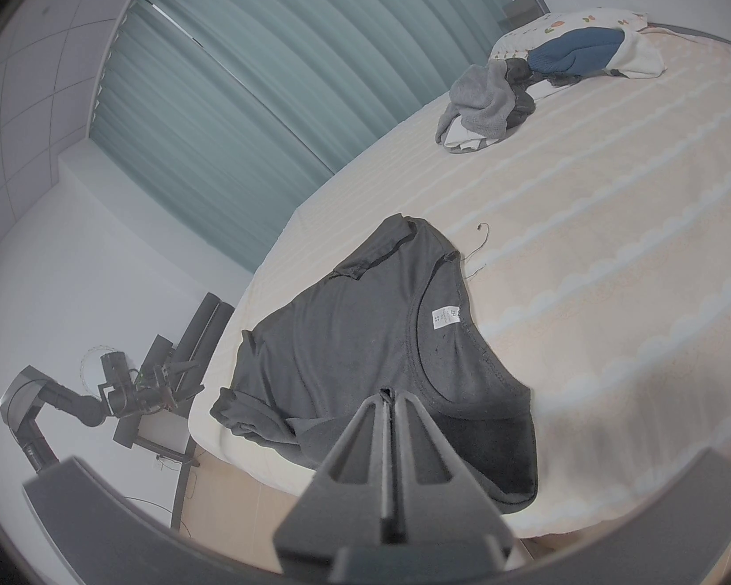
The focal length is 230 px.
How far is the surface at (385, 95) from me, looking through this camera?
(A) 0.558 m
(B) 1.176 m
(B) 1.176 m
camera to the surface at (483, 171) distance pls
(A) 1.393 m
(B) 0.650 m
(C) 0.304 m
(C) 0.304 m
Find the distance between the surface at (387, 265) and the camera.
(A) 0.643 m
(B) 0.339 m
(B) 0.339 m
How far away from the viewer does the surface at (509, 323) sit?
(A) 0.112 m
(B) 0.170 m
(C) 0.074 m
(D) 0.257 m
(B) 0.170 m
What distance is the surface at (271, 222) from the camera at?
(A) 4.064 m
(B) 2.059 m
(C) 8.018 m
(B) 2.059 m
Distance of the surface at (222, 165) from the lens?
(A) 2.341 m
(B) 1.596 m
(B) 1.596 m
